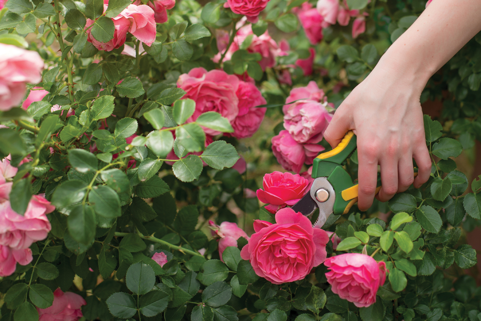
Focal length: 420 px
* **proximity winner the green leaf at (82, 224) vs the pruning shears at (332, 183):** The green leaf
* **the rose bloom at (285, 248) span across:** 8.5 centimeters
* **the green leaf at (82, 224) estimated length:** 3.9 centimeters
* **object width the pruning shears at (332, 183):** 7.2 centimeters
